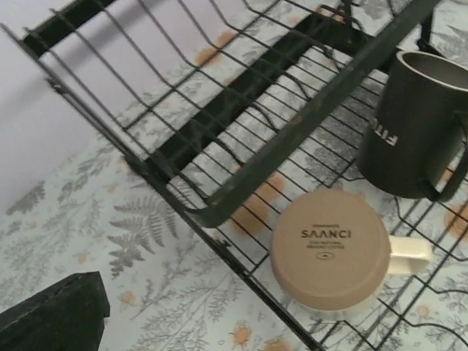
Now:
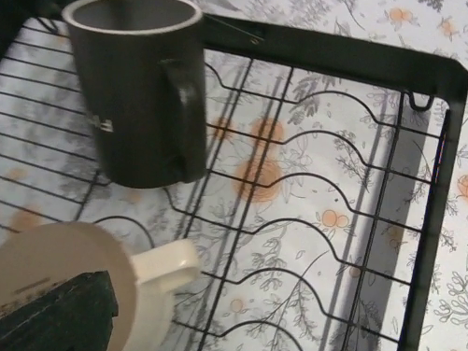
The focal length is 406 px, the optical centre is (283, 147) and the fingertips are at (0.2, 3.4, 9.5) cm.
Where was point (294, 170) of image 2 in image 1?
out of view
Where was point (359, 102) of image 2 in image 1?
out of view
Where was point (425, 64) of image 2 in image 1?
out of view
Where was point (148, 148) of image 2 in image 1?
[412, 166]
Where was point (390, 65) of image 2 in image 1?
out of view
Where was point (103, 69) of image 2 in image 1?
[412, 102]
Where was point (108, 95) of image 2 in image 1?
[407, 121]
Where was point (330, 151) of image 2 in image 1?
out of view
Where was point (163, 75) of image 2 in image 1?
[455, 120]
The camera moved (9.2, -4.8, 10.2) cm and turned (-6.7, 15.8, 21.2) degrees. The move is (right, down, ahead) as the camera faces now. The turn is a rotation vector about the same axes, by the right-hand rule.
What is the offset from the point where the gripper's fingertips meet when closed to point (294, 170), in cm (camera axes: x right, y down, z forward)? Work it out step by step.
Same point in image 1: out of view, so can't triangulate
Depth ≈ 32.4 cm
Right of the camera = (x - centre x) × depth / focal length = (294 - 283) × 32.4 / 406 = 0.9 cm
Down from the camera = (y - centre y) × depth / focal length = (170 - 147) × 32.4 / 406 = 1.8 cm
Offset = (right, down, depth) - fingertips = (0.9, 1.8, 32.4) - (0.2, 3.4, 9.5) = (0.7, -1.6, 22.9) cm
Between the fingers? no
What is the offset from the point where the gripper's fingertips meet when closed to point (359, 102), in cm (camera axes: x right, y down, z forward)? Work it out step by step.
Same point in image 1: out of view, so can't triangulate
Depth ≈ 31.1 cm
Right of the camera = (x - centre x) × depth / focal length = (359 - 283) × 31.1 / 406 = 5.8 cm
Down from the camera = (y - centre y) × depth / focal length = (102 - 147) × 31.1 / 406 = -3.4 cm
Offset = (right, down, depth) - fingertips = (5.8, -3.4, 31.1) - (0.2, 3.4, 9.5) = (5.6, -6.8, 21.6) cm
Between the fingers? no
